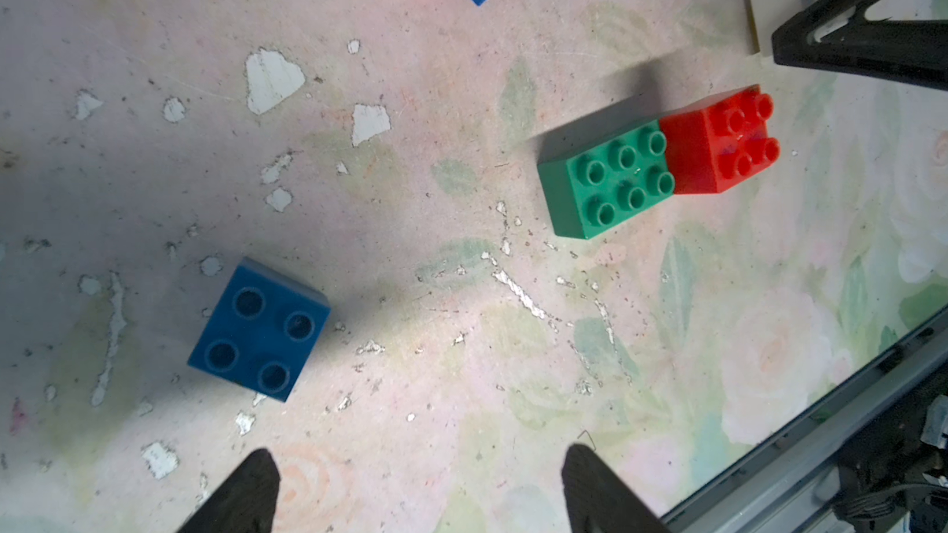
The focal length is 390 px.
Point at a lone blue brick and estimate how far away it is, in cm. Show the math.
Pixel: (259, 332)
Edge pixels: (215, 309), (309, 356)
Span in pixels = √((309 - 215)² + (356 - 309)²) = 105 px
Real span ≈ 3.1 cm
Depth = focal length · real span / span in pixels = 390 · 3.1 / 105 = 11.5 cm
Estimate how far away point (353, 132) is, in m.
0.140
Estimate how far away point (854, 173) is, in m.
0.236
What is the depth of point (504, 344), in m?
0.168
